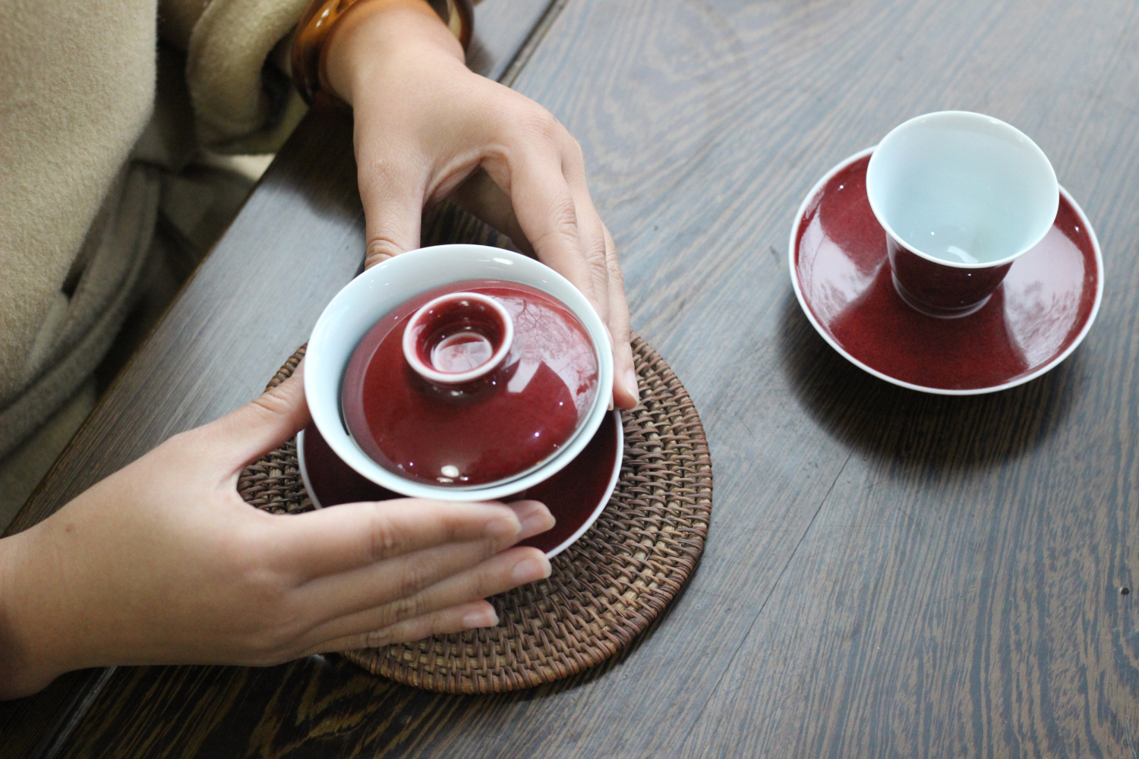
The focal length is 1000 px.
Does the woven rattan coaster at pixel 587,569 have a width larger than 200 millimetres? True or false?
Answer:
false
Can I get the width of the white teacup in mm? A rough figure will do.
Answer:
I'd estimate 74 millimetres.
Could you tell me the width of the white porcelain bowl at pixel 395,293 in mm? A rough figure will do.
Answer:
roughly 93 millimetres
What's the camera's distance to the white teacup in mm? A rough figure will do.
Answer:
I'd say 407 millimetres.
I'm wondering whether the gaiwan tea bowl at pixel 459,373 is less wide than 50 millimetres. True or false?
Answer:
false
